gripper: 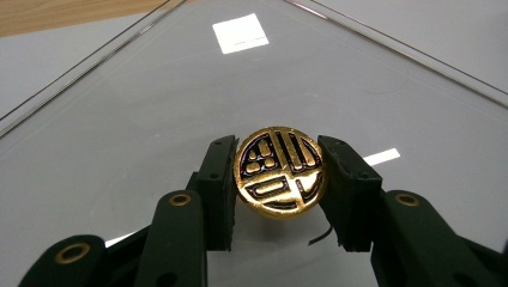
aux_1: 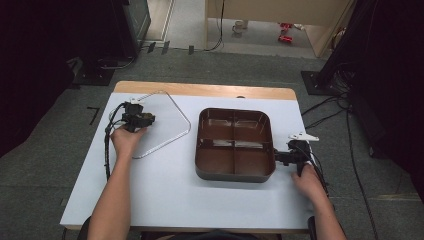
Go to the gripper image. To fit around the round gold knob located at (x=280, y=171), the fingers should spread 31 millimeters.
